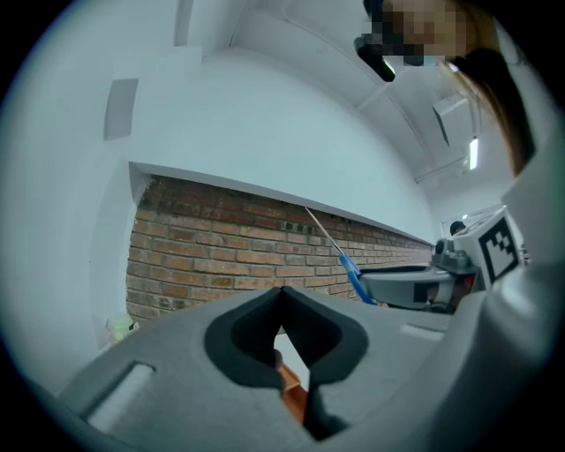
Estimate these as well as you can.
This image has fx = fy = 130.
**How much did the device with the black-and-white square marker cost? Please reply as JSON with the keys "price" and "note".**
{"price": null, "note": "The price can't be told from the photo."}

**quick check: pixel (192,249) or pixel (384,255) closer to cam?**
Of pixel (192,249) and pixel (384,255), nearest the camera position is pixel (192,249).

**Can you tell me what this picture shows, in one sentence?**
A wide-angle view from a gripper with dark fingertips shows a room with white walls, a section of exposed brick, and another device with a black-and-white square marker on the right.

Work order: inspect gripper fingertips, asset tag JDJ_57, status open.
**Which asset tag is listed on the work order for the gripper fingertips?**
The asset tag listed is JDJ_57.

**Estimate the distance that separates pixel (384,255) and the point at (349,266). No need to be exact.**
Straight-line distance, pixel (384,255) to the point at (349,266): 1384 millimeters.

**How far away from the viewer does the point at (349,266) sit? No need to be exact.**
The camera is separated from the point at (349,266) by 141 millimeters.

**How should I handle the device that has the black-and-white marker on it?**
Hold it by its body and avoid covering or scratching the marker, so that it stays readable.

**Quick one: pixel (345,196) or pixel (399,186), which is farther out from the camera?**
Of pixel (399,186) and pixel (345,196), the more distant from the viewpoint is pixel (399,186).

